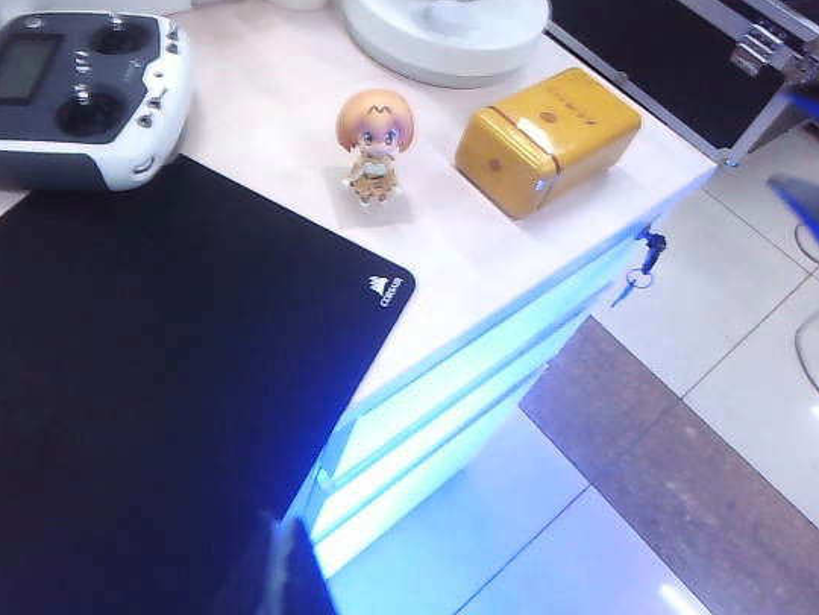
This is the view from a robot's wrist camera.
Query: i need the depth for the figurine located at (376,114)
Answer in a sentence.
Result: The figurine located at (376,114) sits about 0.473 meters away.
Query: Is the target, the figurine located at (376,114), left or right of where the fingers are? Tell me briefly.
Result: right
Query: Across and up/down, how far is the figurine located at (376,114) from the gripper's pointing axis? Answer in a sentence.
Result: Aligning the claw with the figurine located at (376,114) in the end effector's frame takes 0.025 meters right and 0.067 meters down.
